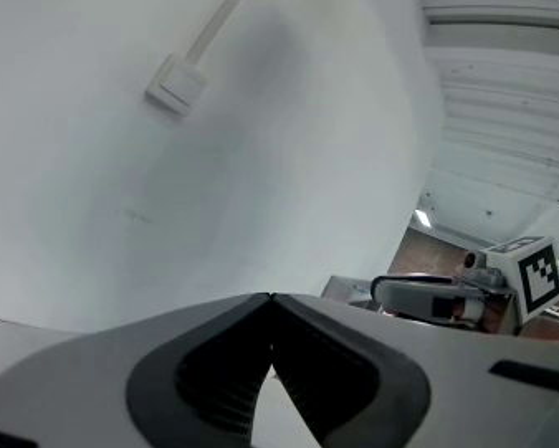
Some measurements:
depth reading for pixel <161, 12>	32.0cm
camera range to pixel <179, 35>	36.1cm
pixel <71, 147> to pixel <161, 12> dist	29.0cm
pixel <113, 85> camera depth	33.4cm
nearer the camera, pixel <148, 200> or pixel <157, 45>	pixel <157, 45>
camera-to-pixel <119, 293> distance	49.9cm
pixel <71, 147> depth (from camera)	33.7cm
